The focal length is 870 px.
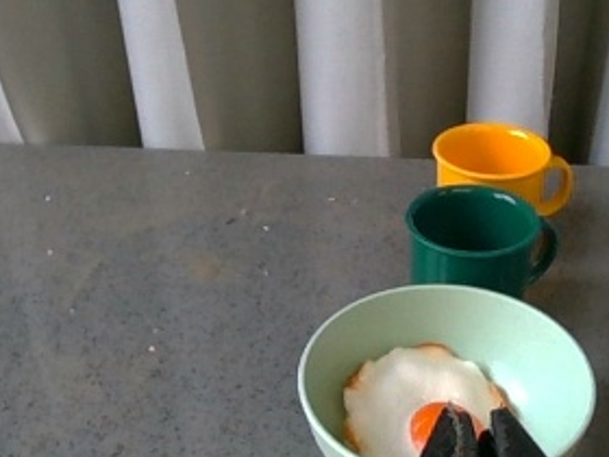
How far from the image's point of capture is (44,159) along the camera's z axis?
2.277 feet

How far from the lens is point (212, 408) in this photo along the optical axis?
0.440 metres

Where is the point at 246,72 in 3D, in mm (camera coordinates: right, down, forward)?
(-44, -121, 692)

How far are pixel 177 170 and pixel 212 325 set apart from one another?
0.201 m

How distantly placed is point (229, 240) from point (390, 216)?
0.111 metres

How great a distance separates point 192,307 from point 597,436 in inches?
9.42

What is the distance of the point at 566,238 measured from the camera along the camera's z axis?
22.21 inches

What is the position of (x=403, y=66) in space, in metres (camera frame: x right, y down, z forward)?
(0.074, -0.120, 0.644)

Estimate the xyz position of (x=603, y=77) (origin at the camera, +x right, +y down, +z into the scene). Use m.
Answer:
(0.223, -0.113, 0.631)

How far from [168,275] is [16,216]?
14.2 centimetres

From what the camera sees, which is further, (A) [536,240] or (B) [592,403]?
(A) [536,240]

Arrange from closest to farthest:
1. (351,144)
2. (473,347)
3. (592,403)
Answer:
(592,403)
(473,347)
(351,144)

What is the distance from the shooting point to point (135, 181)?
0.655 metres

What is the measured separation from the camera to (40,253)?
1.894 ft

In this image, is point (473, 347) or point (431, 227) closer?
point (473, 347)

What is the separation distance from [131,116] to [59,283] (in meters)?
0.225

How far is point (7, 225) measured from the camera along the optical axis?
61.0 cm

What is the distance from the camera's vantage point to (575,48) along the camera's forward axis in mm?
634

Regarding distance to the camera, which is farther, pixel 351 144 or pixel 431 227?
pixel 351 144

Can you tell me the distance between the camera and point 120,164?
2.235ft

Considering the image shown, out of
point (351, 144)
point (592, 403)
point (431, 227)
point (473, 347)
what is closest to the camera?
point (592, 403)

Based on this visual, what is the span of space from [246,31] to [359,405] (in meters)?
0.371

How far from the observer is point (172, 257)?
564mm
